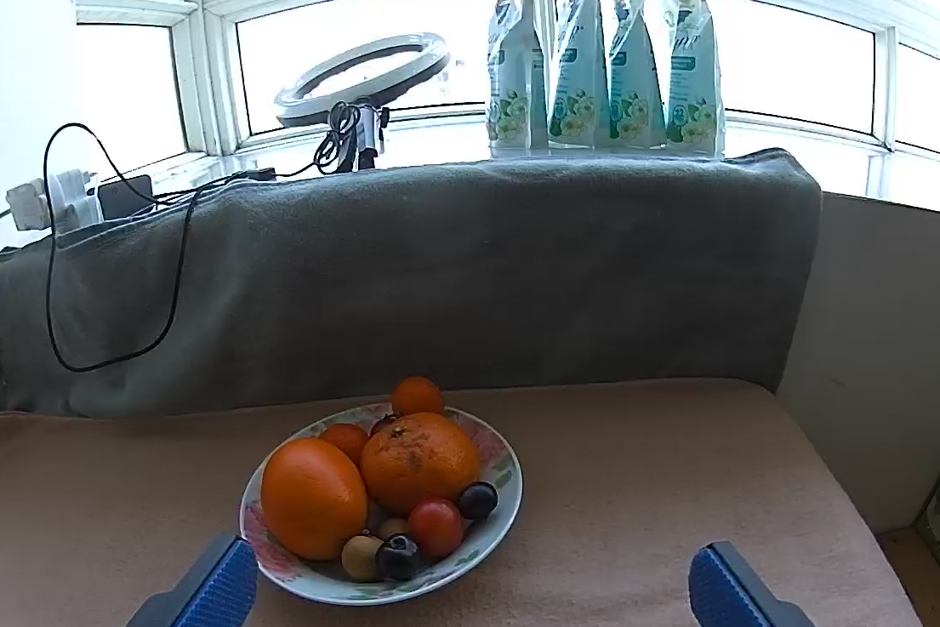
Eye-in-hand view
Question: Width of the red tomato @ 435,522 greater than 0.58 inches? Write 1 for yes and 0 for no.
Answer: 1

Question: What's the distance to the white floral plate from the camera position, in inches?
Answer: 10.5 inches

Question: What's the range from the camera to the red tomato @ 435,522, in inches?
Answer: 10.9 inches

